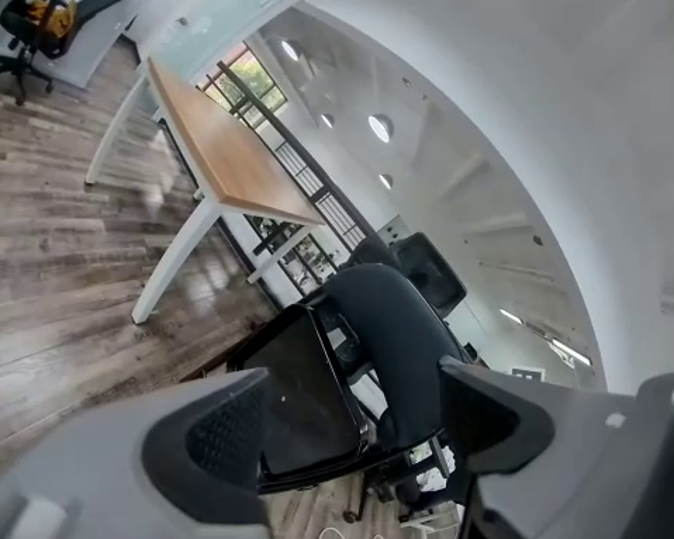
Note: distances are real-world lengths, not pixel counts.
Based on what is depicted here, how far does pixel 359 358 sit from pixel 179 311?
944mm

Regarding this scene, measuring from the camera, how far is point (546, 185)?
1.181 metres

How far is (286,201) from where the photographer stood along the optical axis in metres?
0.972

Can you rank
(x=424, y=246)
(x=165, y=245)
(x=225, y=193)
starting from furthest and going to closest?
(x=165, y=245) → (x=424, y=246) → (x=225, y=193)

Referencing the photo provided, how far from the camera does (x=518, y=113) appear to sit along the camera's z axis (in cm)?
115.7

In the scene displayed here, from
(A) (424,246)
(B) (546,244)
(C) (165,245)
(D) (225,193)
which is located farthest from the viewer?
(B) (546,244)

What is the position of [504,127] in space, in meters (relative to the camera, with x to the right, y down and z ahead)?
(1.333, -1.164, 1.211)

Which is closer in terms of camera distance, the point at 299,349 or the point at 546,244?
the point at 299,349

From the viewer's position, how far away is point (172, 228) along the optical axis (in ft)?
4.090

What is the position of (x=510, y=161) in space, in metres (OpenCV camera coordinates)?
(1.345, -0.861, 1.240)

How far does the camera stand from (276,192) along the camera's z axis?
0.936 meters

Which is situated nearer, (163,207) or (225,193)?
(225,193)

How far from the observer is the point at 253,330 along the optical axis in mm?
1341

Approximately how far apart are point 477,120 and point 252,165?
170.0 cm

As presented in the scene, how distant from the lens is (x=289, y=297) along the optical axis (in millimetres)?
1749

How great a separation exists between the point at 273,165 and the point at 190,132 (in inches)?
31.57

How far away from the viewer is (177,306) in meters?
0.978

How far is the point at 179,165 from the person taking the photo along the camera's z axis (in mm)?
1724

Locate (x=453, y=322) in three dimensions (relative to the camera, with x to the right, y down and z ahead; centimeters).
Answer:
(362.4, 169.7, 593.0)

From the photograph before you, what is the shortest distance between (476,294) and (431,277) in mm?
6570

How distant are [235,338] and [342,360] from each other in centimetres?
64.8

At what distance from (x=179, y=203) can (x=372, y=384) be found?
7.192 feet

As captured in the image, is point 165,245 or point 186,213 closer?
point 165,245
